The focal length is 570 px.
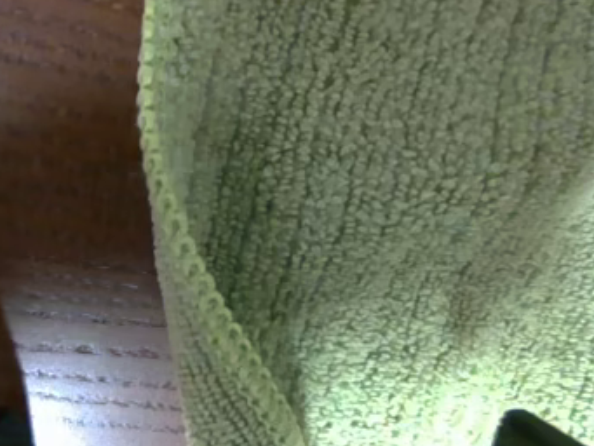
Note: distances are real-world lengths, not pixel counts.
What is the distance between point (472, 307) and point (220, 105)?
0.213 feet

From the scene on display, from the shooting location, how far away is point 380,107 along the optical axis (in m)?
0.10

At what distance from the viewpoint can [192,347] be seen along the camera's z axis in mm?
95

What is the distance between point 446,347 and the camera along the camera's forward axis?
0.12 m

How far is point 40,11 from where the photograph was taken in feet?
0.25

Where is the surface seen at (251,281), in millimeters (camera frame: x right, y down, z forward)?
(-8, 10, 96)

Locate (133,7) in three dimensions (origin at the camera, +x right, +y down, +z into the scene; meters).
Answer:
(-0.024, -0.031, 0.081)

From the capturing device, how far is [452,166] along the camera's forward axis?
0.10 m

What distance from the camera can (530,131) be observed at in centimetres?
10.7

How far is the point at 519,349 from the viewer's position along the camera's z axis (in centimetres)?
12.3

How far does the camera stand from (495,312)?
0.388ft

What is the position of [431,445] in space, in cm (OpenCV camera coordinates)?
(2.8, 4.6, 11.9)

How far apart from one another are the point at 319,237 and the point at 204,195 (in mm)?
21

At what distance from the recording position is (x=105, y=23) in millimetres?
80

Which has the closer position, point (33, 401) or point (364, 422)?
point (33, 401)

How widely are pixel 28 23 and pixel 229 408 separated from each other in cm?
7.0

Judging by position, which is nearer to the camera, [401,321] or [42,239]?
[42,239]

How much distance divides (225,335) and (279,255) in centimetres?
1.6

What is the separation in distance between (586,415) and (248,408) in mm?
83

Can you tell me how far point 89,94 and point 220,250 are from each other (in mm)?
32
